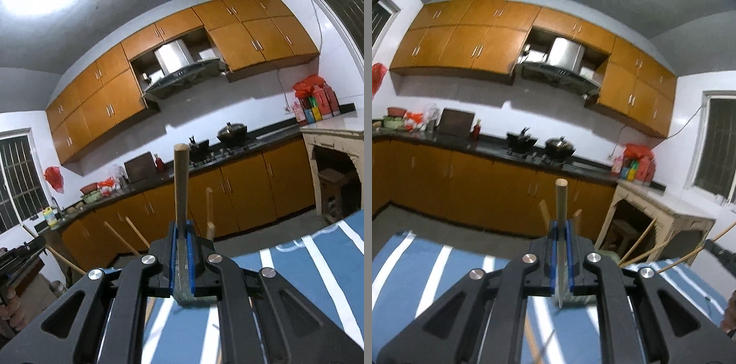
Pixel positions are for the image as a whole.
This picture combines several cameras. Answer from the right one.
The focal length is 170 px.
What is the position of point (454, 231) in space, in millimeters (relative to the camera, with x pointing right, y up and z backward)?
(-908, -448, -1332)

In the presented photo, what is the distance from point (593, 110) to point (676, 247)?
5.943 ft

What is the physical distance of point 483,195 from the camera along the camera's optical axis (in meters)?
1.388

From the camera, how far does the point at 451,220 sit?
1399mm

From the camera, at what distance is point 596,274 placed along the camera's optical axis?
0.242 ft

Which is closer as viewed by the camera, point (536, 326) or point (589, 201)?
point (536, 326)

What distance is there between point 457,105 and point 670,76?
2728 millimetres

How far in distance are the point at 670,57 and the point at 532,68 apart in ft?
6.120

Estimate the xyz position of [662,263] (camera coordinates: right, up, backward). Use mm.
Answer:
(491, -377, -603)

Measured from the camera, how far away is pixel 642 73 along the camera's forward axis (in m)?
1.536

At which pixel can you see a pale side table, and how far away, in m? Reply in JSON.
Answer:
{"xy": [668, 210], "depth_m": 0.912}

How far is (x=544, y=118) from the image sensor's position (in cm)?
184.9

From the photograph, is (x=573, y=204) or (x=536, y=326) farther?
(x=573, y=204)

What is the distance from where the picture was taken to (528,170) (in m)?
1.414

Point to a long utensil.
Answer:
[561,201]

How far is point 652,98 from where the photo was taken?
1.655 m

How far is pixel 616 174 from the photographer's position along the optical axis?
2.064m

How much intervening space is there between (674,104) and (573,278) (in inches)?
100.93

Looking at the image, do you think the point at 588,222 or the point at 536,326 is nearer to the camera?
the point at 536,326
